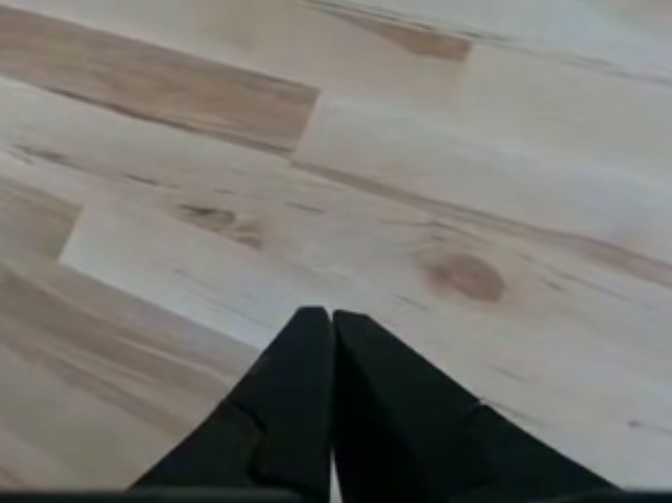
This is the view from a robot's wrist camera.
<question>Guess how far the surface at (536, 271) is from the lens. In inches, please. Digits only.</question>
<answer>13.1</answer>
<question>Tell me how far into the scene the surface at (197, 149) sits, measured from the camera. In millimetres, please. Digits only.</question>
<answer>384</answer>
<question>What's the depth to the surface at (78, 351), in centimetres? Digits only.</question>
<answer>37.0</answer>
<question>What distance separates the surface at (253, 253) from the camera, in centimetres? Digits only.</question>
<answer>36.2</answer>
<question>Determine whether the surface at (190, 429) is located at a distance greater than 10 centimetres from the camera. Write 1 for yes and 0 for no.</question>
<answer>1</answer>
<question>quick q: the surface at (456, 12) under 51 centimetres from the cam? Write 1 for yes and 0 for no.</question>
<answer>1</answer>
